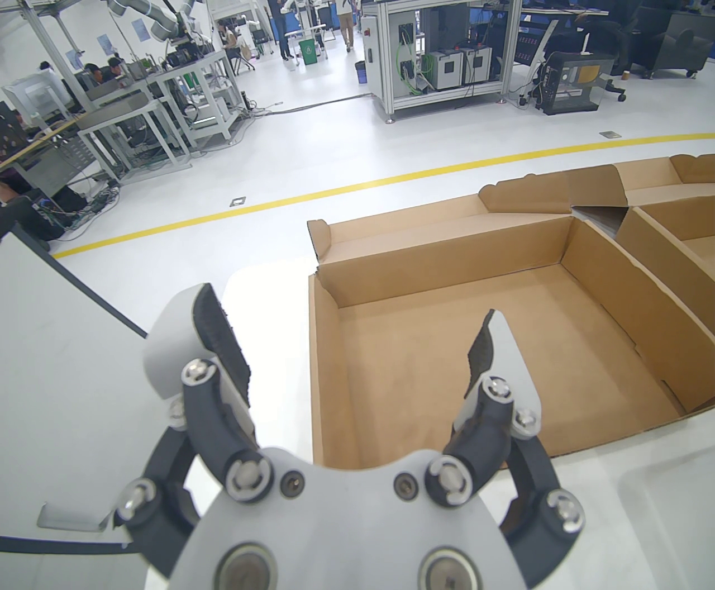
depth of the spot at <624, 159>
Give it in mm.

1684mm

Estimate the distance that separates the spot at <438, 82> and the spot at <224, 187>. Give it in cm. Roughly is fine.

224cm

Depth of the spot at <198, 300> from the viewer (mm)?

88mm

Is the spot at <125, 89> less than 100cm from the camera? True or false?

false

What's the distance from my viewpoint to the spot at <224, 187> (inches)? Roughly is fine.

94in

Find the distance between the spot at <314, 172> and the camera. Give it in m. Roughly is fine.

2.27m

